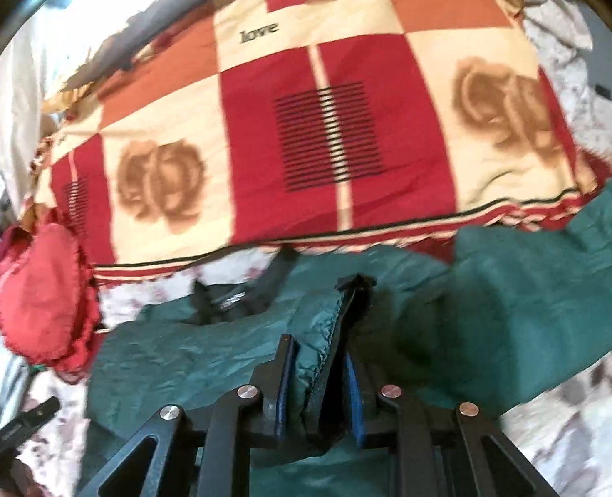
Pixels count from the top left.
which one closer to camera, the spot at pixel (464, 176) or the spot at pixel (131, 166)?

The spot at pixel (464, 176).

Give me the depth of the spot at pixel (393, 420). (Unit: metres)

0.06 m.

Give me the direct distance from the spot at pixel (474, 323) to the spot at pixel (464, 176). (Unit: metres)

0.20 m.

Can you tell how far the spot at pixel (350, 133) is from the camera? (Unit: metres)

0.29 m.

Can you tell me whether the spot at pixel (474, 323) or the spot at pixel (270, 121) is closer to the camera?

The spot at pixel (474, 323).

What is the true 3D distance from the spot at pixel (131, 166) to the spot at pixel (270, 121)? (Unit: metres)

0.25 m.

